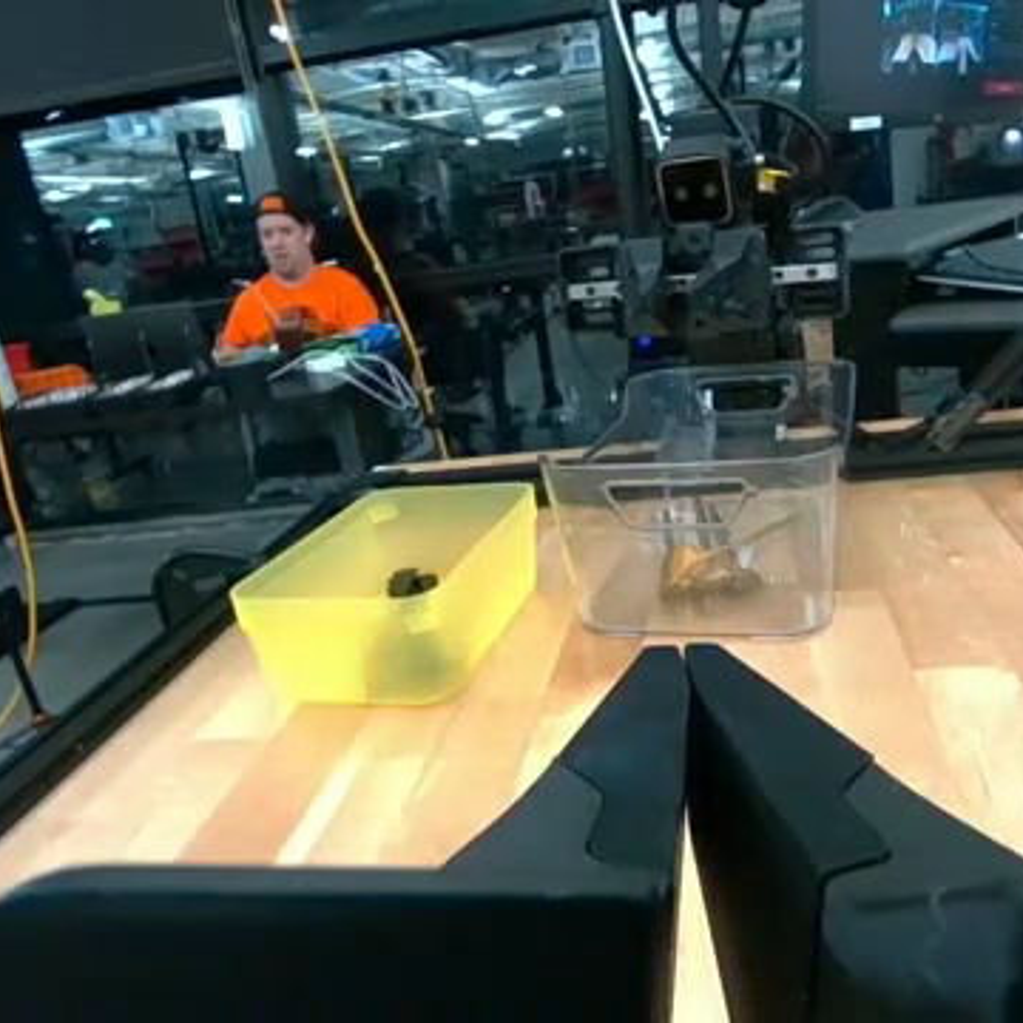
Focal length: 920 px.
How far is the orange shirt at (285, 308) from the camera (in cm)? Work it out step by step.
Real size ~ 41.4 cm
Edges: (231, 315), (372, 299)
Size in pixels = sqrt((372 - 231)**2 + (315 - 299)**2) = 142 px
Depth = focal length * real size / size in pixels = 920 * 41.4 / 142 = 268.2 cm
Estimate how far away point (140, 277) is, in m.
3.541
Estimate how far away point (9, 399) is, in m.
2.186
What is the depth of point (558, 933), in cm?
3.5
